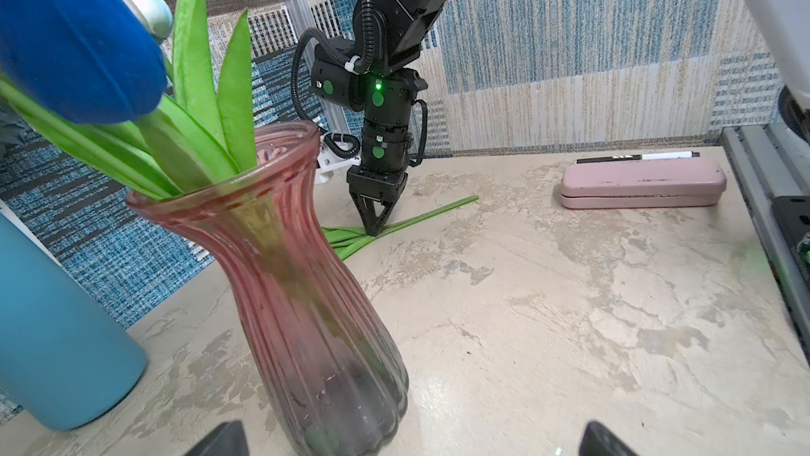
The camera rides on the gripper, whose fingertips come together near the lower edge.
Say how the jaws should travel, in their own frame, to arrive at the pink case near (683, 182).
Measured from the fingertips in the gripper's frame, the pink case near (683, 182) lies 0.316 meters right, 0.029 meters down and 0.312 meters forward.
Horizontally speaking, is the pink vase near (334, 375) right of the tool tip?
no
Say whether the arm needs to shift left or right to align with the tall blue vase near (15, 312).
Left!
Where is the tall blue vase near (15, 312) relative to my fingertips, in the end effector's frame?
Move the gripper 0.345 meters left, 0.101 meters down and 0.190 meters forward.
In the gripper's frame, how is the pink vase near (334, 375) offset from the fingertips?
In the end effector's own frame, reaching the pink vase near (334, 375) takes a move of 0.046 meters left, 0.083 meters down and 0.103 meters forward.
